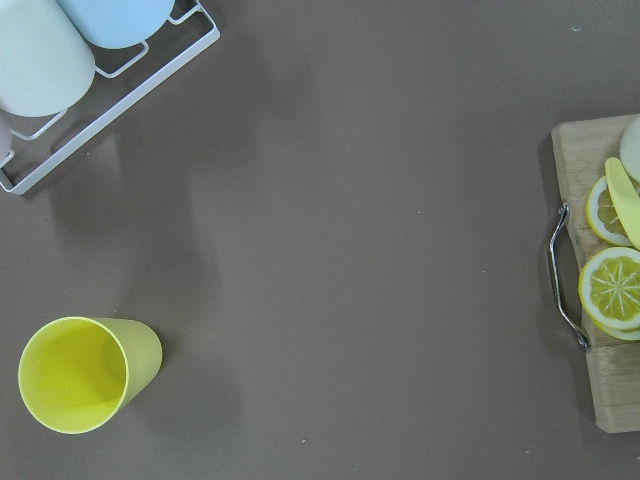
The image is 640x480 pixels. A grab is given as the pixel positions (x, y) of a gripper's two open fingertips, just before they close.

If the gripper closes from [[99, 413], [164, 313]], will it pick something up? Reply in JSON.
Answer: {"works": false, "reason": "finger_hits_object"}

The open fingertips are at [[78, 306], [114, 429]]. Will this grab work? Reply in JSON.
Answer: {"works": true}

